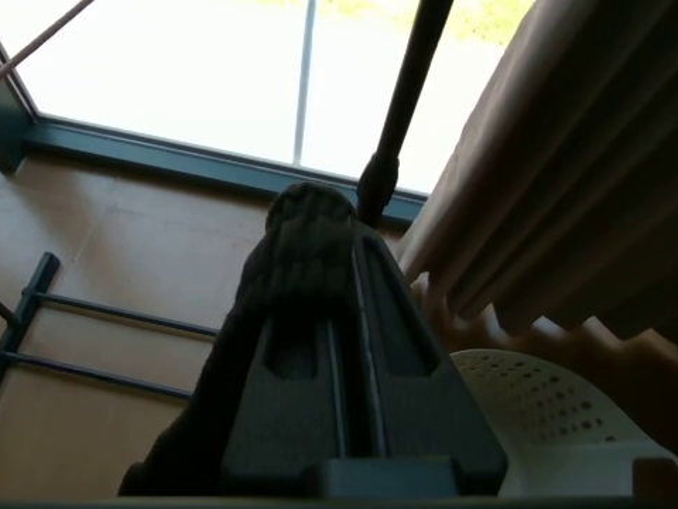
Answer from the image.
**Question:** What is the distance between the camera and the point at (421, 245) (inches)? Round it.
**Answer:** 41 in

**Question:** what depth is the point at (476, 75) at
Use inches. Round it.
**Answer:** 46 in

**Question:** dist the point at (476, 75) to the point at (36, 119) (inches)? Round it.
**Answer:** 52 in

